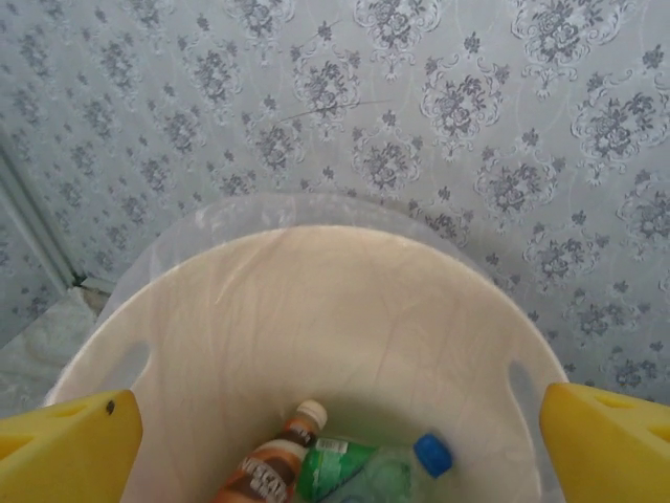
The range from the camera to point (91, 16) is 0.394 metres.
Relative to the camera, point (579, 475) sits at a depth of 0.081 metres.
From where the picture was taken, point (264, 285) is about 0.321 metres away.
